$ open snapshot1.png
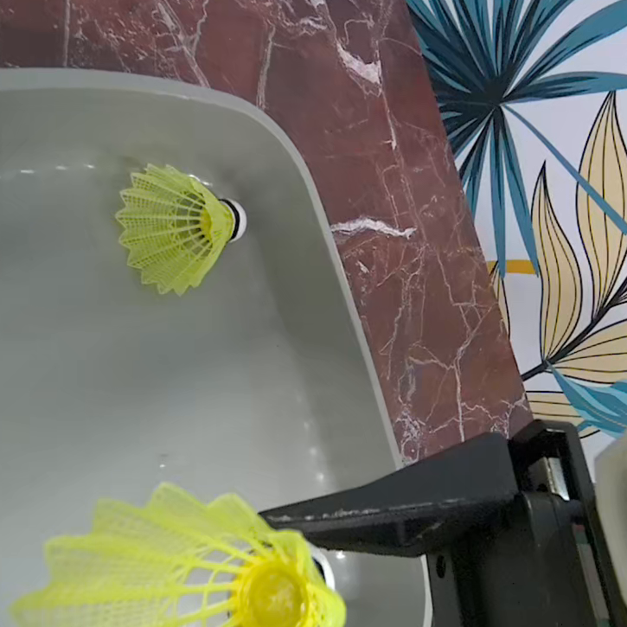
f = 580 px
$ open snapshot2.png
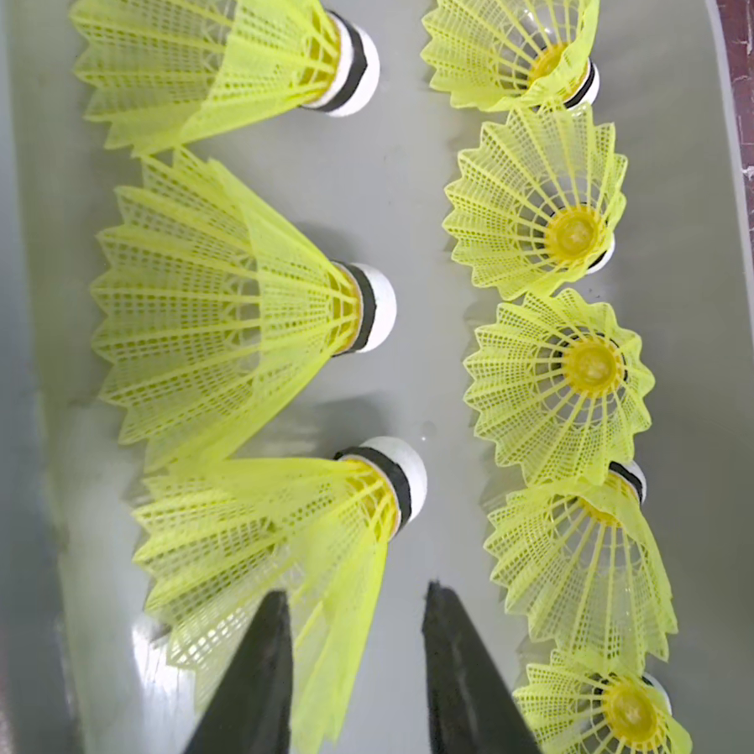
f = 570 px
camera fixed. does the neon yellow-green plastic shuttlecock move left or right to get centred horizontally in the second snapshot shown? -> Left.
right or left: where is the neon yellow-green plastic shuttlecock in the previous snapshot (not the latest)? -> Left.
